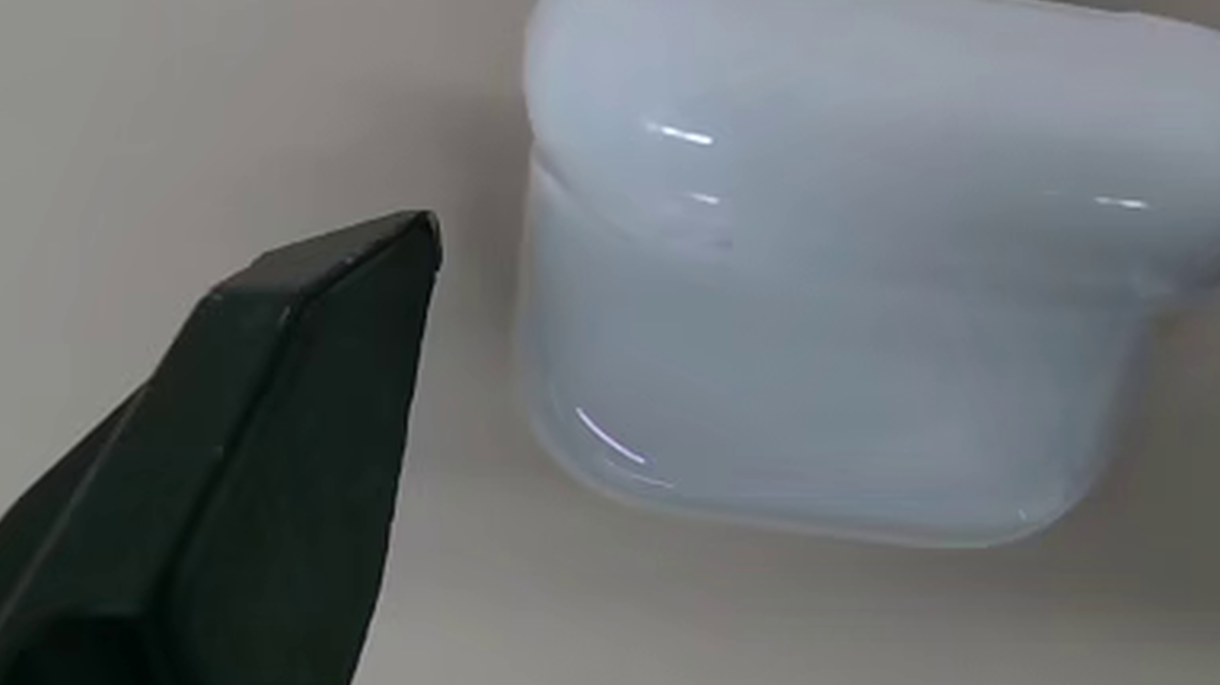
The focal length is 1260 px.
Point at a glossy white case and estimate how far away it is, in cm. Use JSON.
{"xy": [890, 262], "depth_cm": 8.8}
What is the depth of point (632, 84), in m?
0.080
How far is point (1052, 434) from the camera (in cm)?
9.5
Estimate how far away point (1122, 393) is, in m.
0.095
